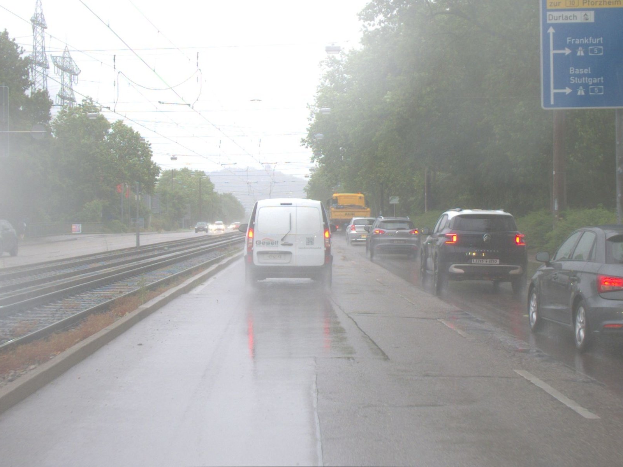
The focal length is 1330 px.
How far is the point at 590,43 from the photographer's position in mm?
39075

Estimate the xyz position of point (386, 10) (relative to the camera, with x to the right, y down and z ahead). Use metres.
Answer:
(2.74, -8.16, 49.19)

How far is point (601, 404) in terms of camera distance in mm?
10965

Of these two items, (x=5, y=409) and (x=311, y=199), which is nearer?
(x=5, y=409)

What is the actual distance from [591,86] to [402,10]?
39.0 ft

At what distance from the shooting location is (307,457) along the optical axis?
26.7 ft

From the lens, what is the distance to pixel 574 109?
128 ft

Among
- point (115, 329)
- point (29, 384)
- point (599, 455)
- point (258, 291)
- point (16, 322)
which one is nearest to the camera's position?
point (599, 455)

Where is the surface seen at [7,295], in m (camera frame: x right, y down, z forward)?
(-6.24, 1.27, 27.28)

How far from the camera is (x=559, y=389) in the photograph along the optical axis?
38.4ft

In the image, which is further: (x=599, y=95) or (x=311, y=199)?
(x=599, y=95)

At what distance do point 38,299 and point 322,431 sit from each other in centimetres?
1754

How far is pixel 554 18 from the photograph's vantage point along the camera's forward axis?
3917 cm

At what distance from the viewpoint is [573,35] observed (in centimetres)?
3910

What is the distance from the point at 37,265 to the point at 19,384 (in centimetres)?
3162

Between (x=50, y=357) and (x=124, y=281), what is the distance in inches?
727

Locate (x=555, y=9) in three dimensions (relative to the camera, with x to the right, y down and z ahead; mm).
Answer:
(7141, -6523, 39176)

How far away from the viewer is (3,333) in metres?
18.7

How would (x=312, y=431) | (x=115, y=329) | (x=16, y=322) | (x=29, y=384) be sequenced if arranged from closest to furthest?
1. (x=312, y=431)
2. (x=29, y=384)
3. (x=115, y=329)
4. (x=16, y=322)

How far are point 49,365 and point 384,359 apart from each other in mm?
3493

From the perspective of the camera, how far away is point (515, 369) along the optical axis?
43.7 ft

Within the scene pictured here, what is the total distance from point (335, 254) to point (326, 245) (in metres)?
0.24

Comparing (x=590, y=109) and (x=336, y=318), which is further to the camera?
(x=590, y=109)
